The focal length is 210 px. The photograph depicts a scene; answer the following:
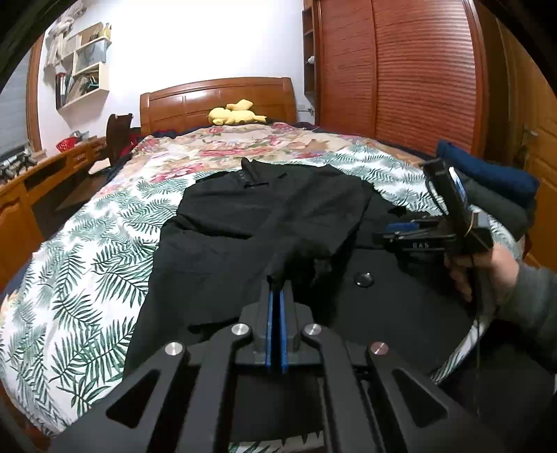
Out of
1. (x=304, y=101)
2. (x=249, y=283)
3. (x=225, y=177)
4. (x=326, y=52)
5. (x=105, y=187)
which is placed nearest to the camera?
(x=249, y=283)

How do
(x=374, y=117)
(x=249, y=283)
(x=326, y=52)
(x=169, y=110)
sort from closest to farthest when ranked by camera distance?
(x=249, y=283) → (x=374, y=117) → (x=326, y=52) → (x=169, y=110)

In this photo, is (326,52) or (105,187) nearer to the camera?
(105,187)

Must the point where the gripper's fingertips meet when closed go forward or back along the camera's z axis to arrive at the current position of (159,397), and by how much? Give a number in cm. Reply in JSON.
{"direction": "back", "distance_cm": 8.6}

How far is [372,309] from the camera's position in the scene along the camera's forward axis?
7.52 inches

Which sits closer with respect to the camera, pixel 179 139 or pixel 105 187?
pixel 105 187

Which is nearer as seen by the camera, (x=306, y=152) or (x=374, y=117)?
(x=306, y=152)

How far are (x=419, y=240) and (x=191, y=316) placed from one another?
0.258 meters

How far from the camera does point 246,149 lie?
41.20 inches

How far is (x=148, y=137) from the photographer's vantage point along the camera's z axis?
4.300 feet

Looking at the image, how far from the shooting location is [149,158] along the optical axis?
1061mm

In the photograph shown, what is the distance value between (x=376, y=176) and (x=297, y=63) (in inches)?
76.29

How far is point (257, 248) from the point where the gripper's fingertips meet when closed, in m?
0.135

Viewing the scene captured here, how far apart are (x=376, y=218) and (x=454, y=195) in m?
0.181

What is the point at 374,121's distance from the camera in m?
1.094

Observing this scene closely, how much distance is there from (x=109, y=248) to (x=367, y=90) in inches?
58.52

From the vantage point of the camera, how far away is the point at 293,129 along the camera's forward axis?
1.555 meters

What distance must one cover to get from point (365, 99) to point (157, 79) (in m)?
1.781

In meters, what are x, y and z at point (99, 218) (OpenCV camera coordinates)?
(-0.485, -0.035, 0.437)

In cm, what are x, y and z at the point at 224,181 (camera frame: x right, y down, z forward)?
(-13.4, -13.2, 53.7)

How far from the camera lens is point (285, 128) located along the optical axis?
1616 millimetres

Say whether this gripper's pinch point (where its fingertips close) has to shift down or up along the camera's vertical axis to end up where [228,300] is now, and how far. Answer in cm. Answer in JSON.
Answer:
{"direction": "down", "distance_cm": 3.1}

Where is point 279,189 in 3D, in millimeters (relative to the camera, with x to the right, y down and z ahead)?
(8, -101, 504)

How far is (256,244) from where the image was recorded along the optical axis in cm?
27.1

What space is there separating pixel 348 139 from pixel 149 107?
171.0 cm

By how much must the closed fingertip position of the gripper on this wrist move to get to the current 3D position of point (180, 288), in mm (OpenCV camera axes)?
(-99, 25, 72)

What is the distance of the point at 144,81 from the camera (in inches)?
52.29
